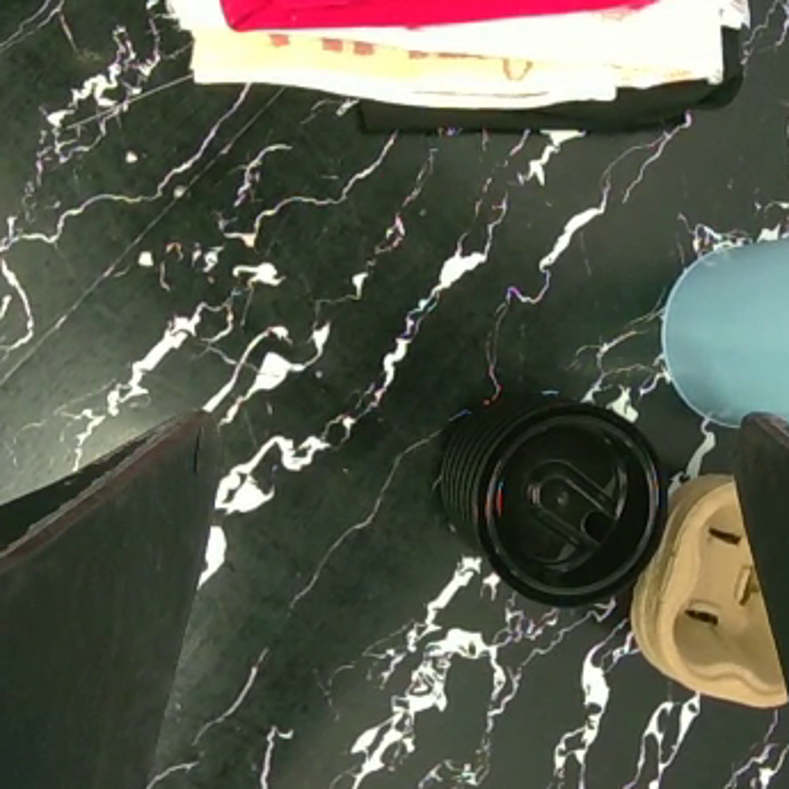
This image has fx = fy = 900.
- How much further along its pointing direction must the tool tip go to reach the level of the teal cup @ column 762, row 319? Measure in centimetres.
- Around 19.2 cm.
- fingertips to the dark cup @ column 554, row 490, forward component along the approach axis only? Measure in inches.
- Around 4.8 in.
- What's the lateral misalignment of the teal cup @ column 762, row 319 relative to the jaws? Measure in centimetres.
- Right 13.5 cm.
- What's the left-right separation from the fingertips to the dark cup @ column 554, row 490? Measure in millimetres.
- Right 34 mm.
